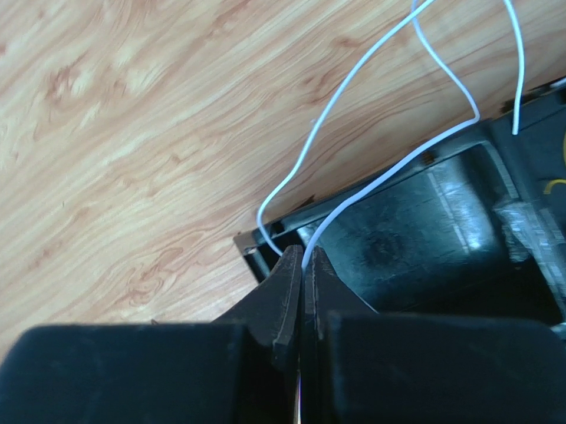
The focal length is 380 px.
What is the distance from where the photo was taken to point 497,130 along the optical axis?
0.170 m

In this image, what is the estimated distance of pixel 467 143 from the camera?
0.585 feet

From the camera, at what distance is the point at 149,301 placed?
355mm

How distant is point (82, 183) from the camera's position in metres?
0.351

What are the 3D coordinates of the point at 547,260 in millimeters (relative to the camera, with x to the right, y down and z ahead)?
(127, 23, 174)

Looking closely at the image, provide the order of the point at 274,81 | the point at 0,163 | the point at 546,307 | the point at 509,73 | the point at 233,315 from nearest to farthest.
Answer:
the point at 233,315
the point at 546,307
the point at 509,73
the point at 274,81
the point at 0,163

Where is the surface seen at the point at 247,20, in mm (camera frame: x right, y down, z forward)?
(-26, -141, 279)

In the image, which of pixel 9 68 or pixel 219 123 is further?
pixel 9 68

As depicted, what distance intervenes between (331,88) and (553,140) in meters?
0.150

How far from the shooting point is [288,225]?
215 mm

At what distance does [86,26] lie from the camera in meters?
0.318

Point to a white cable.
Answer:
(375, 185)

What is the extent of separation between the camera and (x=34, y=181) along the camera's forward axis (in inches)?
14.42

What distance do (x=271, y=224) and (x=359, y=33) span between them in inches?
5.85

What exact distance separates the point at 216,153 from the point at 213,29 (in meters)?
0.093

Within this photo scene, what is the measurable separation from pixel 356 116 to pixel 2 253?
14.80 inches

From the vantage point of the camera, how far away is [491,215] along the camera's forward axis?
25.3 cm

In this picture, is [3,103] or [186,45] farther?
[3,103]
